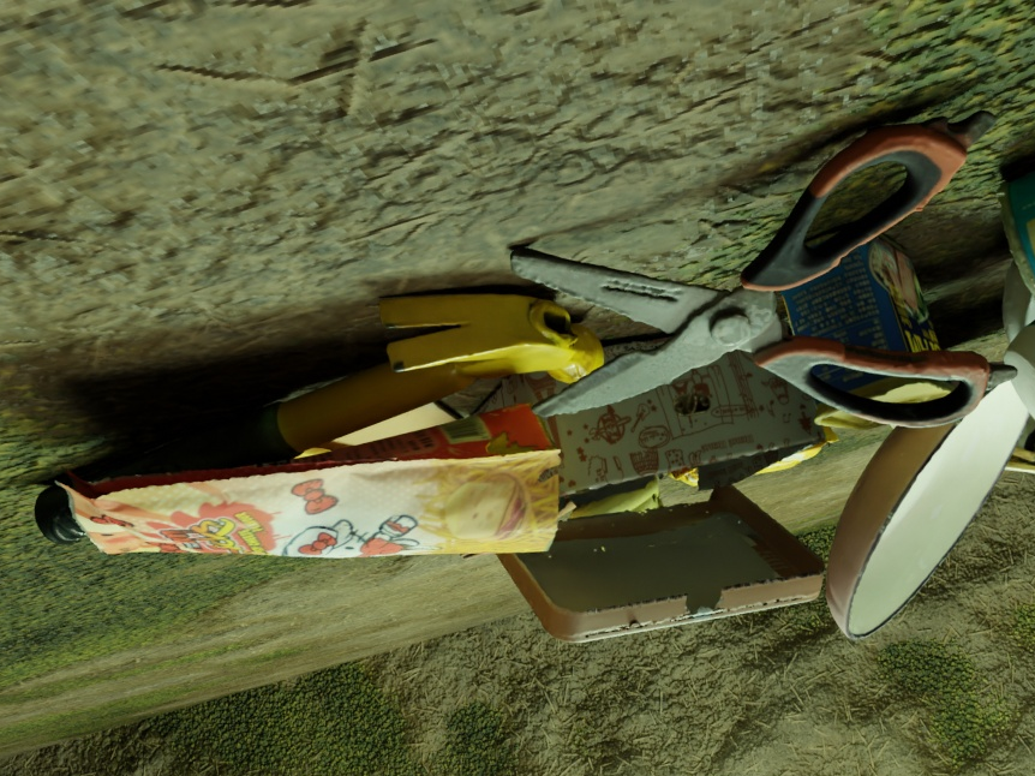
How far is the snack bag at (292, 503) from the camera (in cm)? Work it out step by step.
Opposite edges: (66, 497), (560, 478)
Real span ≈ 22.9 cm
Span in the image = √((560 − 66)² + (497 − 478)²) = 494 px
Focal length ≈ 1100 px
Distance = focal length × real span / span in the image = 1100 × 22.9 / 494 = 51.0 cm
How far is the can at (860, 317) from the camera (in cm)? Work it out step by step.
Opposite edges: (824, 275), (878, 428)
Real span ≈ 8.1 cm
Span in the image = √((878 − 824)² + (428 − 275)²) = 162 px
Distance = focal length × real span / span in the image = 1100 × 8.1 / 162 = 55.0 cm
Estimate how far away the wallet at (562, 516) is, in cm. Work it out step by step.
Opposite edges: (464, 559), (573, 501)
Real span ≈ 11.5 cm
Span in the image = √((573 − 464)² + (559 − 501)²) = 123 px
Distance = focal length × real span / span in the image = 1100 × 11.5 / 123 = 102.8 cm
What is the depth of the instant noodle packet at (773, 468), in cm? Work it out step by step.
Opposite edges: (679, 482), (837, 435)
Real span ≈ 14.4 cm
Span in the image = √((837 − 679)² + (482 − 435)²) = 165 px
Distance = focal length × real span / span in the image = 1100 × 14.4 / 165 = 96.0 cm
